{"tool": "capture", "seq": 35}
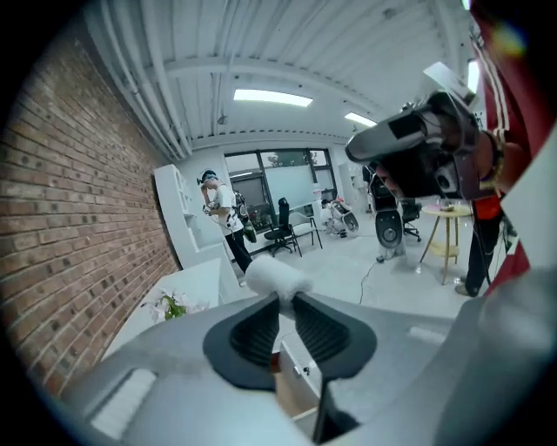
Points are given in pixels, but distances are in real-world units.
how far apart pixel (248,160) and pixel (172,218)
2.41 meters
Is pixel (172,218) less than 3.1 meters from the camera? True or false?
True
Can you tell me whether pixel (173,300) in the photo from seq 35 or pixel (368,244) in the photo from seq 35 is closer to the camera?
Pixel (173,300) in the photo from seq 35
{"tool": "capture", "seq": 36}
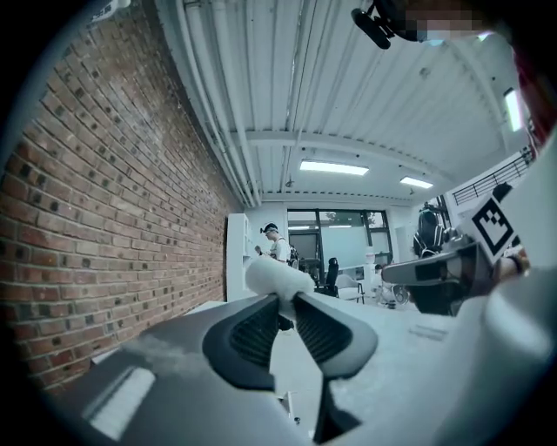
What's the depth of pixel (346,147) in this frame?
1.59 meters
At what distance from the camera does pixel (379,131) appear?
1.42 meters
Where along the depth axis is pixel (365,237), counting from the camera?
3.50 meters
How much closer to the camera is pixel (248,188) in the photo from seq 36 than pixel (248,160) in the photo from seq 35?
0.70 meters
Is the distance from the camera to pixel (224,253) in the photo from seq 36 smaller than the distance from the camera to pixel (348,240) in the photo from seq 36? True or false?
True
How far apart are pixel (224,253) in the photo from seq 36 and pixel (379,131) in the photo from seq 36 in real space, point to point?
2.98 meters
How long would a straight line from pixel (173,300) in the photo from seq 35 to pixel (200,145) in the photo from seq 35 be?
3.10 meters
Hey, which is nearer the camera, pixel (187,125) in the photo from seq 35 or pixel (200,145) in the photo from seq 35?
Pixel (187,125) in the photo from seq 35
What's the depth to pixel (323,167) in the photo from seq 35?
3.95 meters
